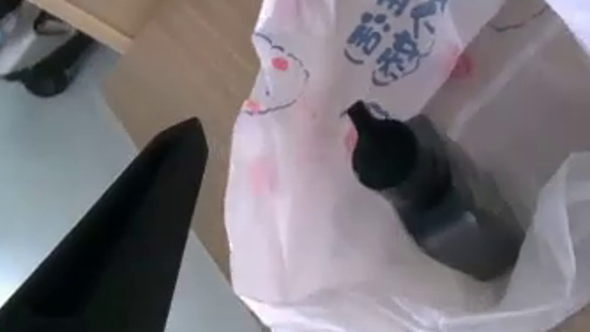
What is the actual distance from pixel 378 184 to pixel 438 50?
163mm

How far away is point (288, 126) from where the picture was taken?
14.71 inches

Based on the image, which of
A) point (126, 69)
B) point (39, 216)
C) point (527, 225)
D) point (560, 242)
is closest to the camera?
point (560, 242)

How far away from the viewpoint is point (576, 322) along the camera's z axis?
285 millimetres

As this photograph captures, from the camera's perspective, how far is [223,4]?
563 mm

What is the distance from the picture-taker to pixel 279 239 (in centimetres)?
32.3

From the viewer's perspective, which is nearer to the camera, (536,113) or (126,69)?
(536,113)

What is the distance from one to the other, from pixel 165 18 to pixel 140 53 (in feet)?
0.144

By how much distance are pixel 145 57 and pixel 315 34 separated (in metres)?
0.278

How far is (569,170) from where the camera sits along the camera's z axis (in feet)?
0.824

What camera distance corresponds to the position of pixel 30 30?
76.44 inches

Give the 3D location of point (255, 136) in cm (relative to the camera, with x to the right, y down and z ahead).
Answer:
(-2.2, -1.8, 36.3)

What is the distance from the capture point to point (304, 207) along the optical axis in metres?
0.343

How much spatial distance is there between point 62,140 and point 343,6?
6.114 feet

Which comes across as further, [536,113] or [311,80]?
[311,80]

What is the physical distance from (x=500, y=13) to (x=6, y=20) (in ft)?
6.604

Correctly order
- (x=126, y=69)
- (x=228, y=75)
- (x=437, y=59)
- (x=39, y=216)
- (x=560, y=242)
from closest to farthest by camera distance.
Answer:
(x=560, y=242)
(x=437, y=59)
(x=228, y=75)
(x=126, y=69)
(x=39, y=216)

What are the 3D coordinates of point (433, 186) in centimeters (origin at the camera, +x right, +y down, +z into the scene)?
(5.9, 0.8, 23.9)

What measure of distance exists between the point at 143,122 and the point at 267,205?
280mm

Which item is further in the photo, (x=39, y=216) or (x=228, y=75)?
(x=39, y=216)

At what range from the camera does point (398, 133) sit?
0.759 feet

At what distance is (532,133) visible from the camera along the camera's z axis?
0.327 metres

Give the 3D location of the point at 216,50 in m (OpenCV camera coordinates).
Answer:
(-0.068, -0.106, 0.547)
